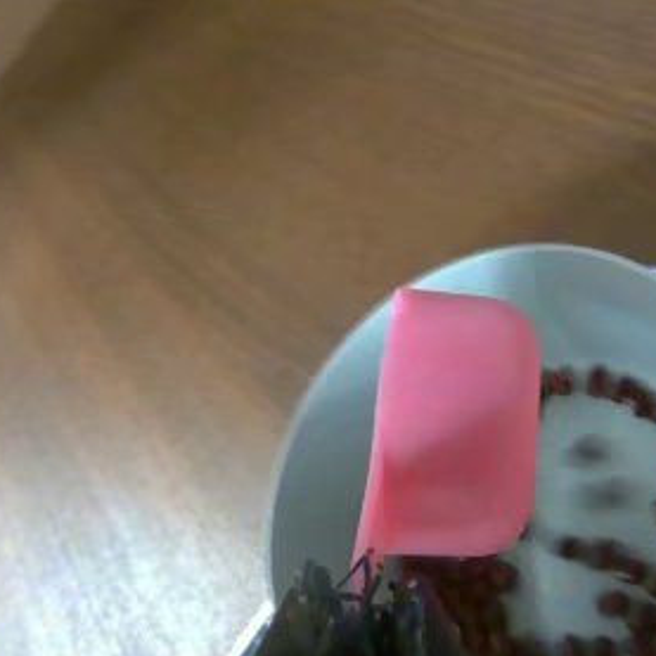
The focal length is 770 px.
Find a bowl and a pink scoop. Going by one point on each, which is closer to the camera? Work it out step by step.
Bowl: at (612, 316), depth ≈ 19.2 cm
Pink scoop: at (448, 498), depth ≈ 10.1 cm
Depths: 10.1 < 19.2
Closer to the camera: pink scoop
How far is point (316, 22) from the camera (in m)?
0.473
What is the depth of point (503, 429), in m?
0.105
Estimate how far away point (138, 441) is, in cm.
39.3
